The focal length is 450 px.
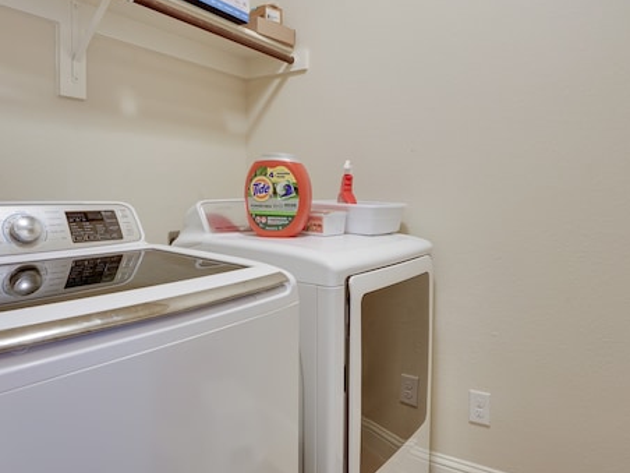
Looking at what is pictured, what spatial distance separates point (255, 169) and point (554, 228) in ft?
3.25

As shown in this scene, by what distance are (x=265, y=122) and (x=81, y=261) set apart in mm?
1238

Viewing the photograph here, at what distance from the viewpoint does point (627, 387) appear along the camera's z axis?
1.37 m

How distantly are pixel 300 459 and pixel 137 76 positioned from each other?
4.64 ft

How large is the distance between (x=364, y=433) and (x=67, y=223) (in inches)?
37.2

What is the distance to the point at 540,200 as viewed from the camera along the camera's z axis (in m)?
1.48

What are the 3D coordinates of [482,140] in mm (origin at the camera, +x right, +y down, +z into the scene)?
(595, -341, 1565)

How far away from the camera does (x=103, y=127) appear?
1.61 meters

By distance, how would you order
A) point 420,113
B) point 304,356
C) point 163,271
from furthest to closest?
1. point 420,113
2. point 304,356
3. point 163,271

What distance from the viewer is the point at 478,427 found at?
1638 mm

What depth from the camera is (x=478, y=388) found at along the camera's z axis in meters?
1.63

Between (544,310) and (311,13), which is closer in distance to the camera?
(544,310)

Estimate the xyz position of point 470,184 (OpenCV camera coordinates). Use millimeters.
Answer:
(560, -187, 1600)

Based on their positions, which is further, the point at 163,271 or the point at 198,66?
the point at 198,66

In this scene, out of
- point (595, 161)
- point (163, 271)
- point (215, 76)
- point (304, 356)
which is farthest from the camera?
point (215, 76)

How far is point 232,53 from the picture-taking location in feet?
6.60

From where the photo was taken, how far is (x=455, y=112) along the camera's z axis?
5.29 ft

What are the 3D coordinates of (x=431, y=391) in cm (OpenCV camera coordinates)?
(44, 58, 172)

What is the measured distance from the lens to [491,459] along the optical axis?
162 centimetres

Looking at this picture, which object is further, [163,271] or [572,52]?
[572,52]

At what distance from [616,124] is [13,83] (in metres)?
1.82

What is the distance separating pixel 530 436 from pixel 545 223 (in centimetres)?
72

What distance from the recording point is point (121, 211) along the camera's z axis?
4.35 ft
